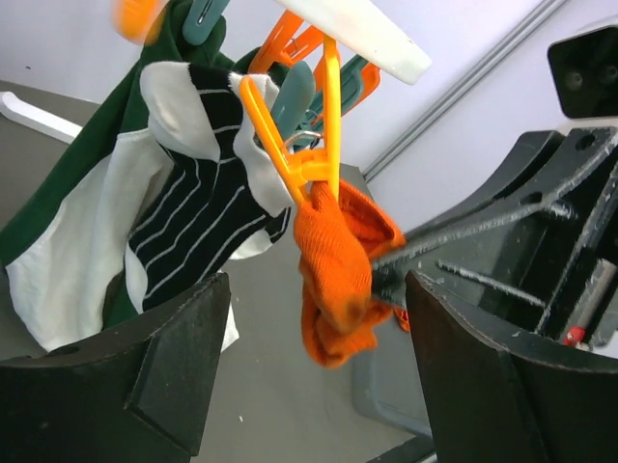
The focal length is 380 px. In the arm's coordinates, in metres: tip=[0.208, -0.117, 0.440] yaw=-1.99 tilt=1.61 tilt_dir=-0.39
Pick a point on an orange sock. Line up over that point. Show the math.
Orange sock: pixel (333, 260)
Spot straight below the gripper: (316, 280)
Error right in the image: about 0.002 m
Error up in the image: about 0.004 m
Image right, in the arm's axes = (cos(yaw), sin(yaw)) = (cos(-1.99), sin(-1.99)) = (-0.407, -0.913)
Image up, in the arm's axes = (-sin(yaw), cos(yaw)) = (0.913, -0.407)
Move = error right * image right + error up * image up = 0.002 * (-0.407, -0.913) + 0.004 * (0.913, -0.407) = (0.003, -0.003) m
New position = tip + move = (0.208, -0.117) + (0.003, -0.003) = (0.211, -0.120) m
Distance to move = sqrt(0.003^2 + (-0.003)^2) = 0.004 m
Lined up to begin with (within 0.02 m)? 0.004 < 0.02, so yes
